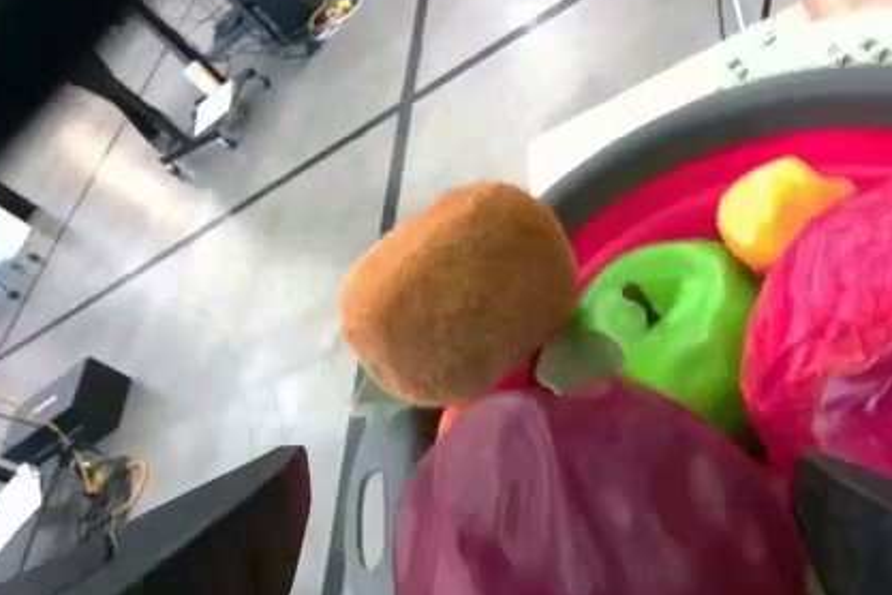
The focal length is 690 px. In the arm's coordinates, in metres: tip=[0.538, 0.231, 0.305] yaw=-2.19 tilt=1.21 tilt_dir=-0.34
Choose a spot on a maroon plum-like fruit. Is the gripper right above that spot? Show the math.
Maroon plum-like fruit: pixel (614, 566)
Where the gripper would land: (555, 477)
Gap right in the picture ~ 0.007 m
Gap up in the picture ~ -0.017 m
Picture right, in the arm's axes = (cos(yaw), sin(yaw)) = (cos(-2.19), sin(-2.19)) = (-0.580, -0.814)
Picture up, in the arm's axes = (-sin(yaw), cos(yaw)) = (0.814, -0.580)
Move = gap right * picture right + gap up * picture up = 0.007 * (-0.580, -0.814) + (-0.017) * (0.814, -0.580) = (-0.018, 0.004) m
Target = tip + move = (0.538, 0.231) + (-0.018, 0.004) = (0.520, 0.235) m
Length of the move = sqrt((-0.018)**2 + 0.004**2) = 0.018 m
Lined up (within 0.02 m)? 0.018 < 0.02, so yes
